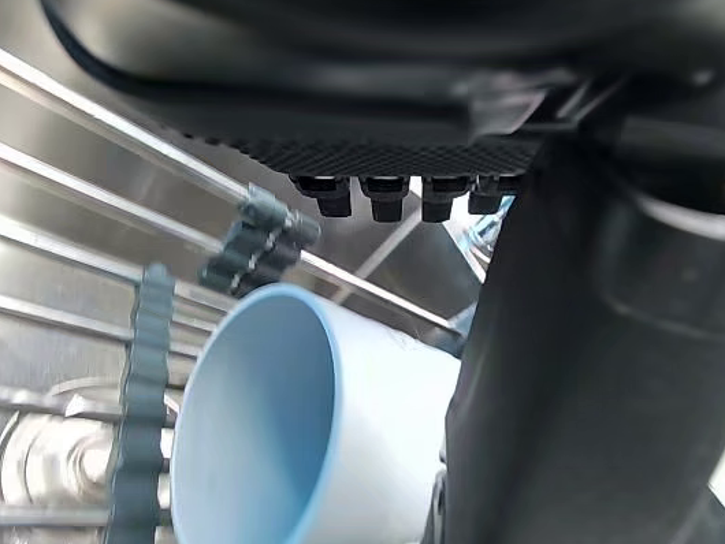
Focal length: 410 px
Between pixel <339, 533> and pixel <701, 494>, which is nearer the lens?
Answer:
Should be pixel <701, 494>.
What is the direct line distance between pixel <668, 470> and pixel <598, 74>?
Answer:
About 4.7 centimeters, straight-line.
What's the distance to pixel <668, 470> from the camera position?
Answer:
Estimated at 4.6 centimeters.
